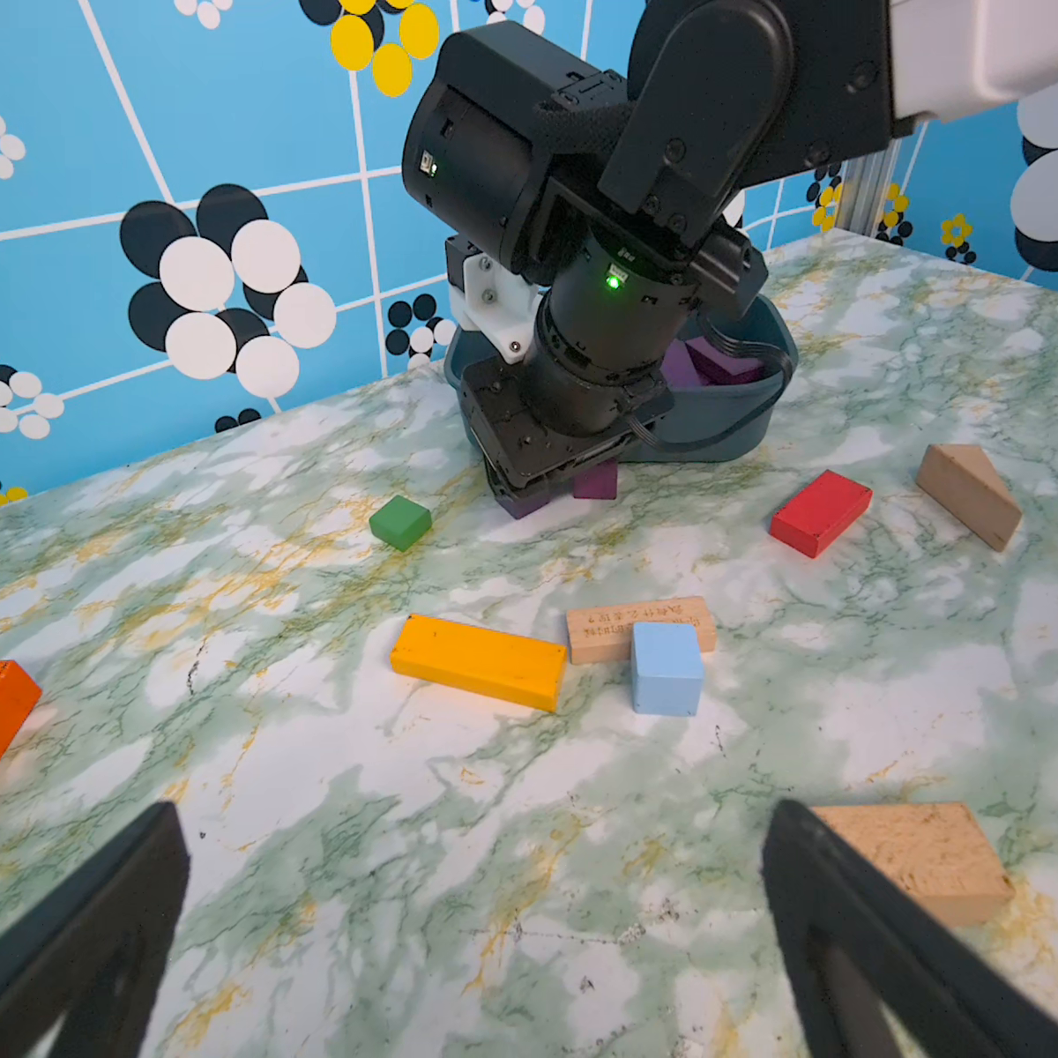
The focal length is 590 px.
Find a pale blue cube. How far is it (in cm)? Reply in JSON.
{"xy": [665, 644], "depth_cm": 28.9}
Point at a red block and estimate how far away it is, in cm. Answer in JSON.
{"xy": [830, 504], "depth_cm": 36.3}
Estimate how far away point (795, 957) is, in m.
0.086
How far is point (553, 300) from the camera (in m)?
0.247
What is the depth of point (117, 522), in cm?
46.1
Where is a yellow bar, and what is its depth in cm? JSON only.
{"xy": [506, 666], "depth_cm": 30.6}
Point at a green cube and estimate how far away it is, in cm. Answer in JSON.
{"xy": [400, 523], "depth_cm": 39.9}
